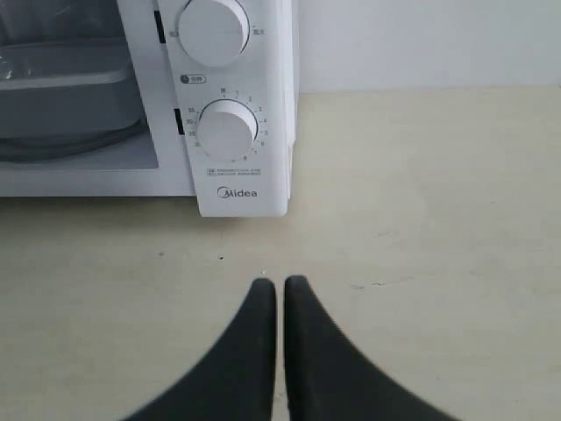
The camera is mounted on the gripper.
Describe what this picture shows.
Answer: A dark two-fingered gripper points over a pale wooden surface toward a white Midea appliance with two round dials, which looks like a microwave, with a pale wall behind it.
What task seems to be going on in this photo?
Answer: The gripper seems to be facing a kitchen appliance, perhaps to operate it, but the exact task isn't clear from this photo.
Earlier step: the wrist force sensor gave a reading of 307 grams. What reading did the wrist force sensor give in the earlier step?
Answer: The wrist force sensor gave a reading of 307 grams.
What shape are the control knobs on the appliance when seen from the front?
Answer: The knobs are round.
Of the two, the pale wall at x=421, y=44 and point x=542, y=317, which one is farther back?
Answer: The pale wall at x=421, y=44
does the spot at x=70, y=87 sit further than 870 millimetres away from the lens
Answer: Nope
